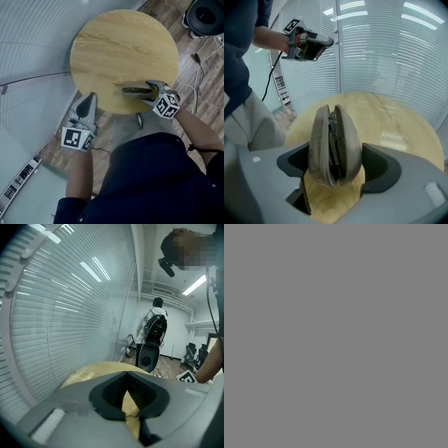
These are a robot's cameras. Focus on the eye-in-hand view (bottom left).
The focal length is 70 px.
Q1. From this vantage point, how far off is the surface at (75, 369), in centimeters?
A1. About 41.9 cm.

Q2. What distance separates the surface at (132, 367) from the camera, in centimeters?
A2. About 49.4 cm.

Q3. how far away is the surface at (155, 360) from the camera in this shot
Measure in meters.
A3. About 0.911 m.

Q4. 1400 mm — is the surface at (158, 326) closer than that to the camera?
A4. Yes.

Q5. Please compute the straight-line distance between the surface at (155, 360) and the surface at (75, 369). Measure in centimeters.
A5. About 109.7 cm.

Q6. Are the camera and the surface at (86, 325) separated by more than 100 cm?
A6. No.

